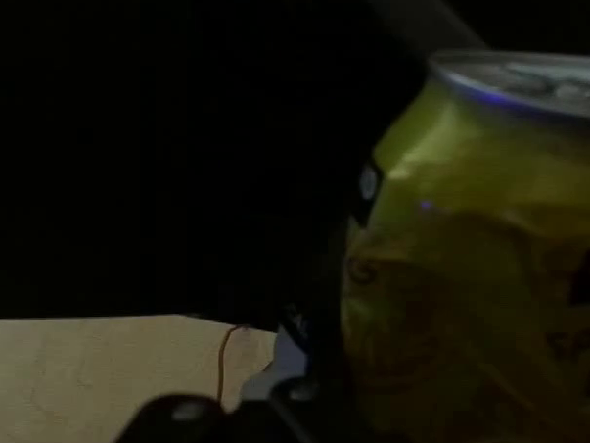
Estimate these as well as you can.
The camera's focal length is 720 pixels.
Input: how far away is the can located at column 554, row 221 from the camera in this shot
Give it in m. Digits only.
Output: 0.107
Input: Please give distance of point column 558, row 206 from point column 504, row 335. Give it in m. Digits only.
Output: 0.025
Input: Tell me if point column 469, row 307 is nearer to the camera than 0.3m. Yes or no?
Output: yes
